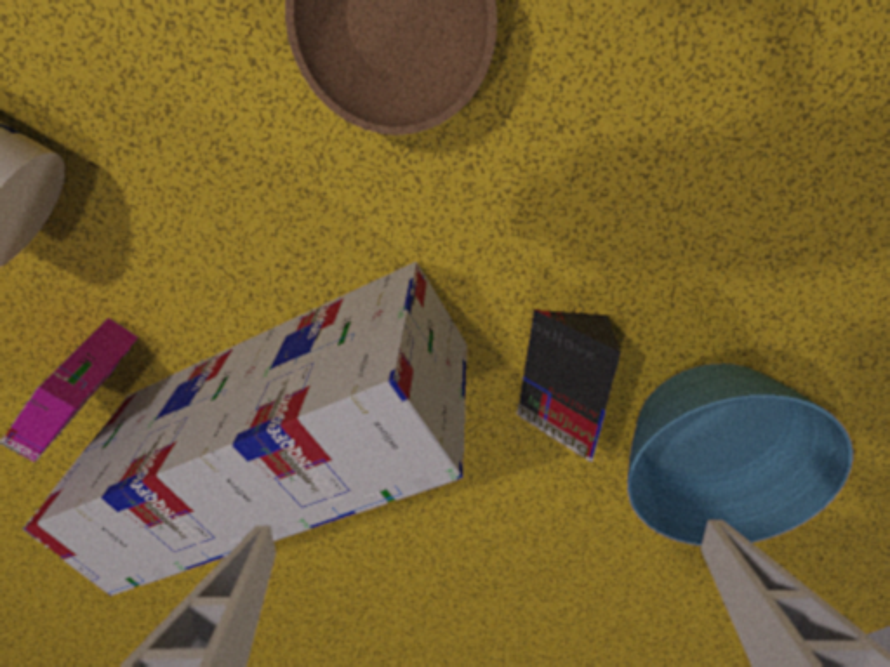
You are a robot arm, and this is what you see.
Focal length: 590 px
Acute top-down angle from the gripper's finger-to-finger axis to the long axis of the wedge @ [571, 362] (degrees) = 87
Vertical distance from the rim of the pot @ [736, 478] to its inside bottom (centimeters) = 4
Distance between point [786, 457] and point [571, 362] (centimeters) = 15
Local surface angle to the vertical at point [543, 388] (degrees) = 48
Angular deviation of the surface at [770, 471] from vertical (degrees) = 20
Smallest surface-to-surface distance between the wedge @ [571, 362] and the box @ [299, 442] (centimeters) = 3
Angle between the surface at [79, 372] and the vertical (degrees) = 0
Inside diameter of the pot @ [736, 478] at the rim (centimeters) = 11
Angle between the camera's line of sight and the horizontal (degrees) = 57
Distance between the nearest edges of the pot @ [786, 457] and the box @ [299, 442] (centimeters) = 10
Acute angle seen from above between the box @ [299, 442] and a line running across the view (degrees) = 28
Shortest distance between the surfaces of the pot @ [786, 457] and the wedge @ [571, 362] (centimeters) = 2
